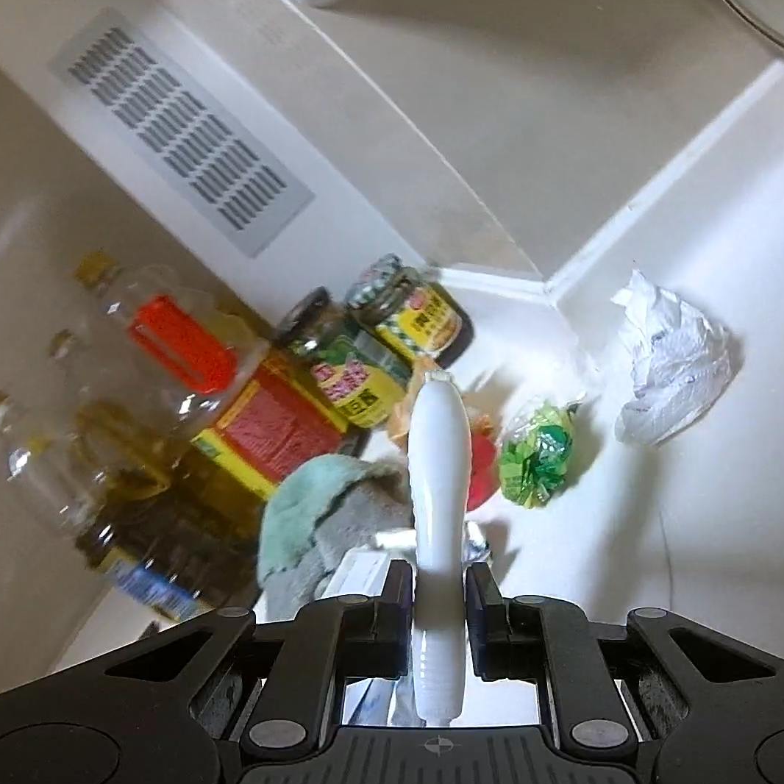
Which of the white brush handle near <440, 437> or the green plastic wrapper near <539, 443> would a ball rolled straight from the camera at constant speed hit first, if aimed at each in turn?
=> the white brush handle
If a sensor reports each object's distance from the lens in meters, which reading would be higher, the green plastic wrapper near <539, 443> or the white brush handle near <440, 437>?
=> the green plastic wrapper
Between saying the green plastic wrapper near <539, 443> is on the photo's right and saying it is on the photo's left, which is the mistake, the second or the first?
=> the second
